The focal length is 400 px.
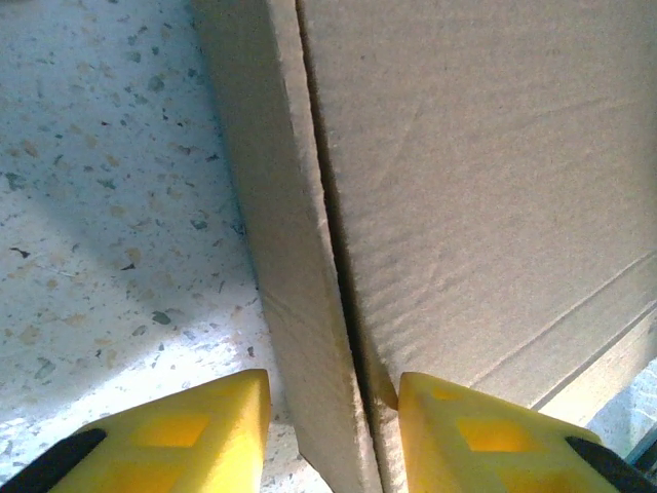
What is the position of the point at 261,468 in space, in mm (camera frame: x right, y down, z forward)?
(-14, 48, 85)

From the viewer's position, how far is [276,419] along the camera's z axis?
13.2 cm

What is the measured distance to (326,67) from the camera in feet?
0.241

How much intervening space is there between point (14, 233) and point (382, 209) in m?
0.078

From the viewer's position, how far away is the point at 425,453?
0.225 ft

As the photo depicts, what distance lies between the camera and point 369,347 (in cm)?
9.3

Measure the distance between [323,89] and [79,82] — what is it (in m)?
0.054

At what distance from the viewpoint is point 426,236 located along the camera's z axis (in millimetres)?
96

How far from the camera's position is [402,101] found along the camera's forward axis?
0.277 ft

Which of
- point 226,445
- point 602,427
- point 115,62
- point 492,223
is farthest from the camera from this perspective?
point 602,427

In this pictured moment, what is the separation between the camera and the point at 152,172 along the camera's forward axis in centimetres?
9.7

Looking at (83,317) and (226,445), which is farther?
(83,317)

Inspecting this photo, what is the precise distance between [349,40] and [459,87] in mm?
33

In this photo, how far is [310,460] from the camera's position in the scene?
0.442 ft

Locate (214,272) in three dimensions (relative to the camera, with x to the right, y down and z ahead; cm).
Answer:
(-3.2, 0.7, 11.0)

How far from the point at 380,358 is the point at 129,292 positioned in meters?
0.064

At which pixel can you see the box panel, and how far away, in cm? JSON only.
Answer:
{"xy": [482, 185], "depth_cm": 10.5}

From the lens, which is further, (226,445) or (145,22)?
(145,22)
